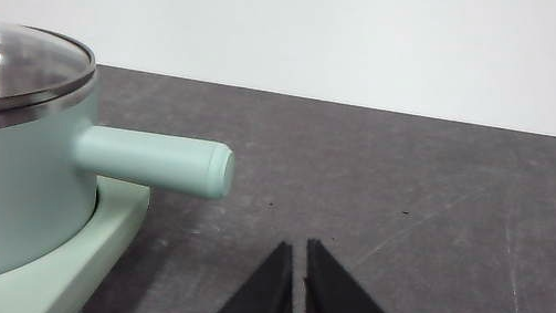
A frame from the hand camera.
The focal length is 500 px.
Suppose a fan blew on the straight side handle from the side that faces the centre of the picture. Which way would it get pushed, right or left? Left
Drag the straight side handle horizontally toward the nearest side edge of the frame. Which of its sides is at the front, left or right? Left
